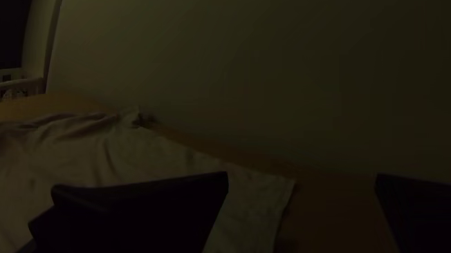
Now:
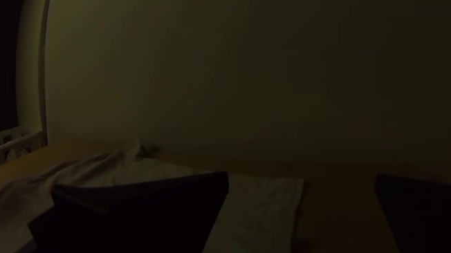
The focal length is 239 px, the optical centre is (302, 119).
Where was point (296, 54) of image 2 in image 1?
[312, 56]
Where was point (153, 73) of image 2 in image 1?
[166, 44]
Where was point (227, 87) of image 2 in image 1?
[237, 74]
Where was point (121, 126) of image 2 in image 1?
[122, 89]
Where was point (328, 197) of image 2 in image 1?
[316, 203]
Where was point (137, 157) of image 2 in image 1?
[133, 125]
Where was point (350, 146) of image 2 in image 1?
[345, 157]
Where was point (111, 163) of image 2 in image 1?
[105, 124]
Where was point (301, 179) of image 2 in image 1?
[292, 179]
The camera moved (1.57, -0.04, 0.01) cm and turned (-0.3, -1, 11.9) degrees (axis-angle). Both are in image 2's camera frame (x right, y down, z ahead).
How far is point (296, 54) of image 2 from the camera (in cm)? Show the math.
In image 1: (312, 56)
Lens distortion: small
Without the rotation = (312, 56) rotated by (0.3, 1, -11.9) degrees = (303, 54)
Parallax in x = 303 − 296 = 7 px, too small to triangulate
Depth by eye ≈ 55.5 cm
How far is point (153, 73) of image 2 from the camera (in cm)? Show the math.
In image 1: (166, 44)
Lens distortion: too large to triangulate
Depth by eye ≈ 57.3 cm
